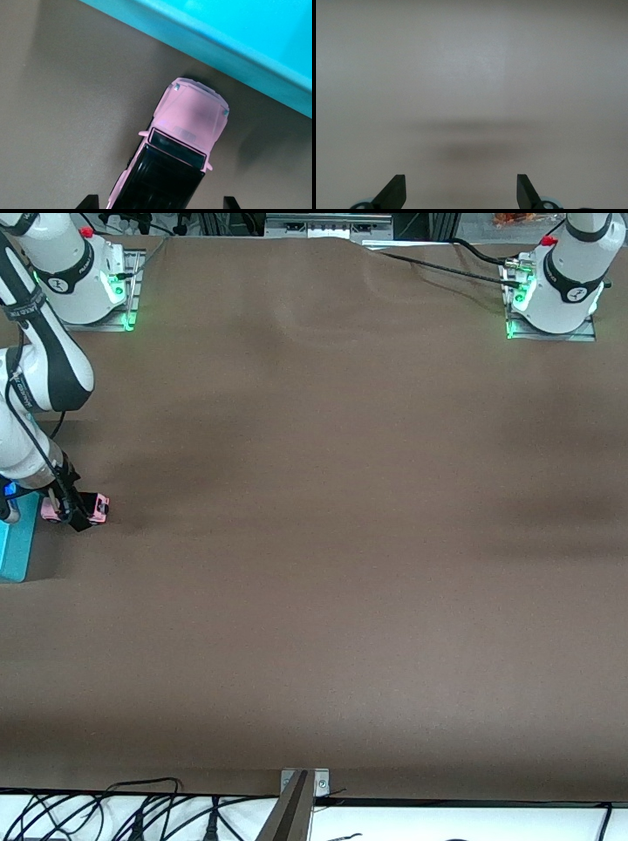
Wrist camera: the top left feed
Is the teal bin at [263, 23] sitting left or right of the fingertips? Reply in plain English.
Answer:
Right!
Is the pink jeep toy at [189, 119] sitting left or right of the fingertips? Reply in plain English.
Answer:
Right!
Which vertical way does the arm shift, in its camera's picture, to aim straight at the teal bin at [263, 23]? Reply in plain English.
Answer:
Move the hand up.
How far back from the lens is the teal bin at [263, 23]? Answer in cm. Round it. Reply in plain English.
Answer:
Somewhere near 17 cm.
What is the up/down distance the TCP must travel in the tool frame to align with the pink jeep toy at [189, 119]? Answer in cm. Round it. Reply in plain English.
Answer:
Just 6 cm up.
